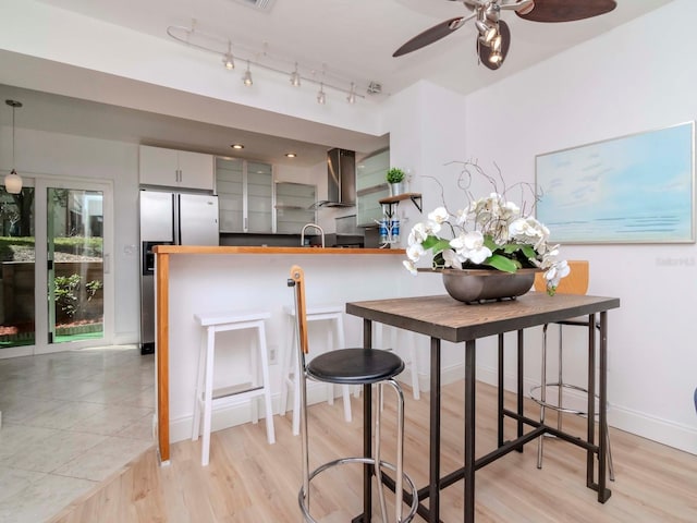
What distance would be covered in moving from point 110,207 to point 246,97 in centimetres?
295

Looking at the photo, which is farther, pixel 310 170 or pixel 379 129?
pixel 310 170

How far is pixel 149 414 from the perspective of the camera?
2439 mm

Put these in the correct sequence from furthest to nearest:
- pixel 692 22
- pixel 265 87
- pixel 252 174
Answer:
pixel 252 174 → pixel 265 87 → pixel 692 22

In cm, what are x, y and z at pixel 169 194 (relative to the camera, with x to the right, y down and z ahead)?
(-222, -83, 418)

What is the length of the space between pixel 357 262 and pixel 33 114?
3.87 meters

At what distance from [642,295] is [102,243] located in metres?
5.57

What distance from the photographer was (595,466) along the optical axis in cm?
180

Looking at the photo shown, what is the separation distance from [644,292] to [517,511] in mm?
1578

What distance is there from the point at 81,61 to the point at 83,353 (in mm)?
3385

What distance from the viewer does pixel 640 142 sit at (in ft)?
6.92

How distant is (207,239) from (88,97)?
6.76 ft

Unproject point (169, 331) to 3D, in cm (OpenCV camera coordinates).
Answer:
(-109, 43, 205)

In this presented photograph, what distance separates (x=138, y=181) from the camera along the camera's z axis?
14.7ft

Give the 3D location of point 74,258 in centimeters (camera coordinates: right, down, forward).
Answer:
(-348, -3, 428)

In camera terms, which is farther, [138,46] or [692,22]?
[138,46]

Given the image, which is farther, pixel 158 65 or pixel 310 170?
pixel 310 170

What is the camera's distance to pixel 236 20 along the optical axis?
2.16m

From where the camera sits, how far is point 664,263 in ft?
6.68

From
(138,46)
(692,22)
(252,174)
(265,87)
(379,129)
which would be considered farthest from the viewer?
(252,174)

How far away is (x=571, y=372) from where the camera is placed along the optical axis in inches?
96.7

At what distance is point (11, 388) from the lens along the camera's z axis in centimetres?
292

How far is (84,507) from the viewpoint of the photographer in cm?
150
